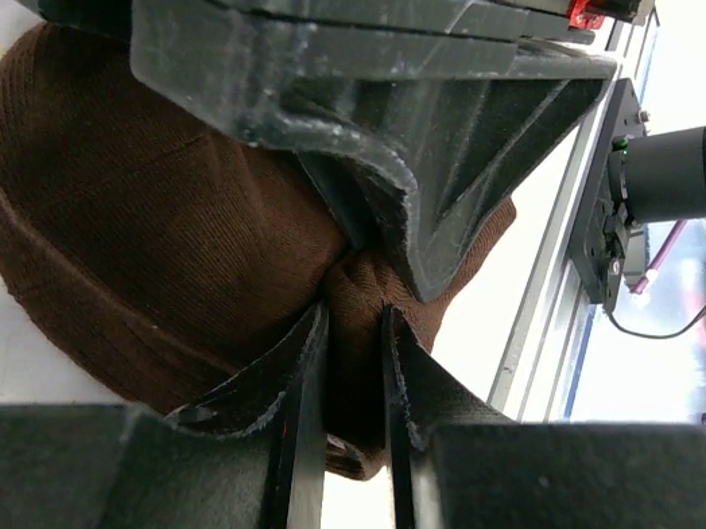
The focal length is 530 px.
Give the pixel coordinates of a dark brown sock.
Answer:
(152,238)

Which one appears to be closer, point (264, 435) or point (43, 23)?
point (264, 435)

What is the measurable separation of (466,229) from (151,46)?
0.330 feet

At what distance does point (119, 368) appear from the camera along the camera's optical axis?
118 millimetres

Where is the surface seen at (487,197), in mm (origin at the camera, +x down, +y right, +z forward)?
(-18, 35, 137)

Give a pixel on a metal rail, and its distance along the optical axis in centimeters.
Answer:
(557, 279), 30.2 centimeters

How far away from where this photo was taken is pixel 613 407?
366 mm

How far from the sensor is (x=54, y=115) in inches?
4.08

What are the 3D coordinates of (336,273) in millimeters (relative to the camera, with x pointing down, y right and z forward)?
(3, -5, 147)

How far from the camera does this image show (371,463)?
13.4cm

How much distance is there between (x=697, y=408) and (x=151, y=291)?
0.676 metres

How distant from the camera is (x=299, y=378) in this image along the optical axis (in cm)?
9.2

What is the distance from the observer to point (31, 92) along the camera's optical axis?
10.2 cm

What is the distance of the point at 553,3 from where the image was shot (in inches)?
3.43

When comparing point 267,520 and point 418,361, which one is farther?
point 418,361

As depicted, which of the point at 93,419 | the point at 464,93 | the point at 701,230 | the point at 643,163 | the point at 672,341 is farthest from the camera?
the point at 701,230

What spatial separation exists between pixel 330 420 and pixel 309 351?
0.031 m

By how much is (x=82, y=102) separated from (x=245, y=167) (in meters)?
0.037

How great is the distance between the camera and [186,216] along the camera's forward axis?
0.385ft
